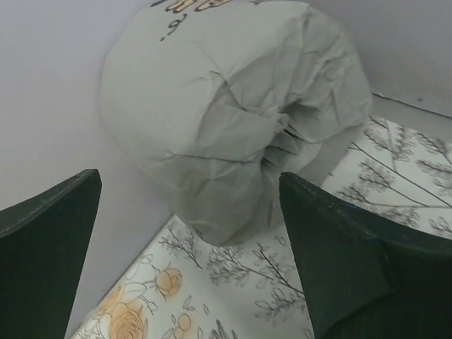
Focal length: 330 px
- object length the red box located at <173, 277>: red box not found
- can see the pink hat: false
